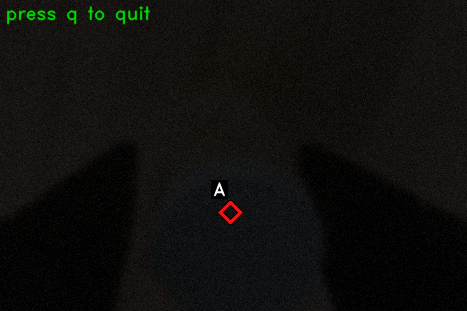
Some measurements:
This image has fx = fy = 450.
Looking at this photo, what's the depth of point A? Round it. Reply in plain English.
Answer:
Close to 6 cm.
